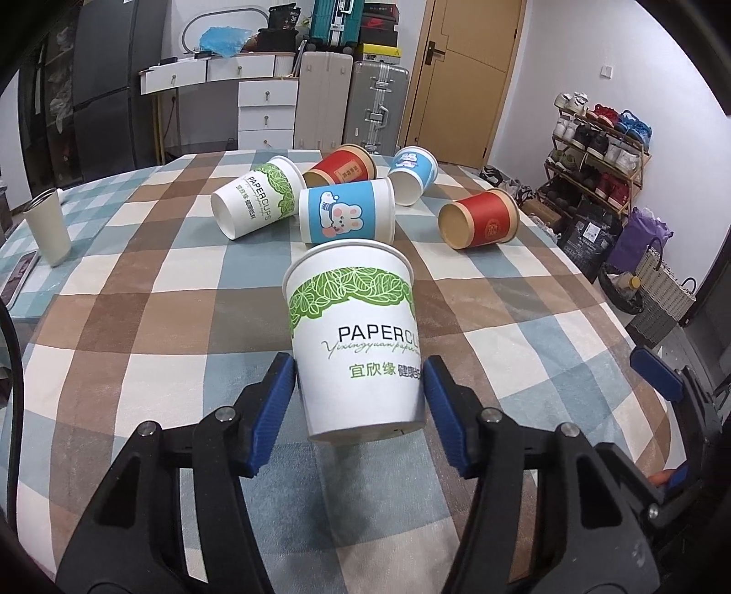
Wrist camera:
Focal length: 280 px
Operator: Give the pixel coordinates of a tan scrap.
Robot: I don't see a tan scrap.
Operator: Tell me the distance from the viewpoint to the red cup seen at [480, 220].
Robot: The distance between the lens and the red cup seen at [480, 220] is 284 millimetres.
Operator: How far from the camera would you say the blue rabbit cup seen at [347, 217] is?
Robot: From the viewpoint of this photo, the blue rabbit cup seen at [347, 217] is 239 millimetres away.
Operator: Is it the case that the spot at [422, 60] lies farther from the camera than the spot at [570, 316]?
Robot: yes
